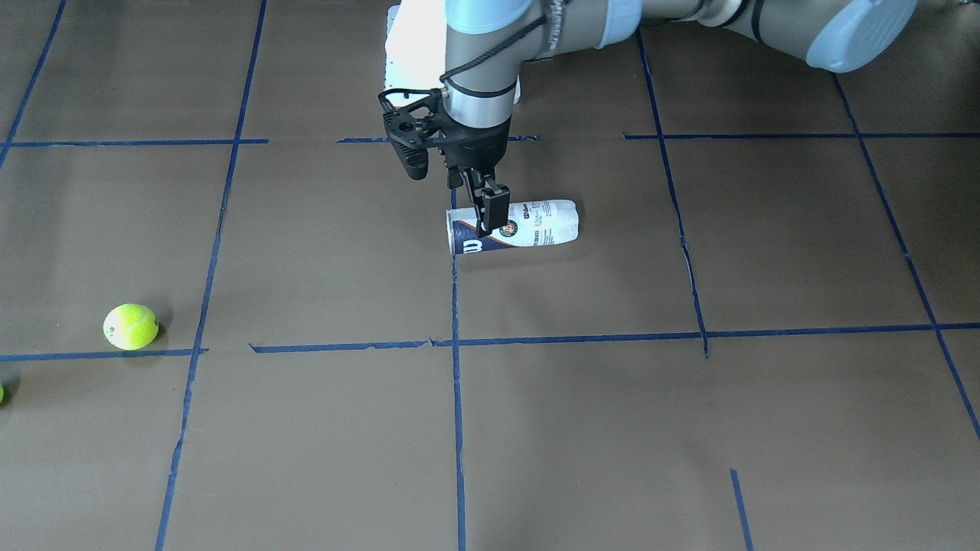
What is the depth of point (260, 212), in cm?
91.7
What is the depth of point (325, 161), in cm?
96.3
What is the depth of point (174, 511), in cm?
72.1
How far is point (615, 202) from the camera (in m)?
0.959
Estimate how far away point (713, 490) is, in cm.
75.4
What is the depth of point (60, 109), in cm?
97.7
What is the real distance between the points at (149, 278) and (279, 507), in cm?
42.7
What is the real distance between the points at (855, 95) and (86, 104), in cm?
150.5
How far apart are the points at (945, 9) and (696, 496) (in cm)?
126.5
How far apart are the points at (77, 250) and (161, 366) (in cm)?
26.4
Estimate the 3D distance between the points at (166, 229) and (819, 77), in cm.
129.8
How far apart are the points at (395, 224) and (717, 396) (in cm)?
59.2
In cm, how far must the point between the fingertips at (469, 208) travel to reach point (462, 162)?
13.0
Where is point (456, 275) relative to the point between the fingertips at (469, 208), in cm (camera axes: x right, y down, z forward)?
-2.8, 9.1, 15.7
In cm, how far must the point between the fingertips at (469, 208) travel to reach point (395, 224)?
23.6
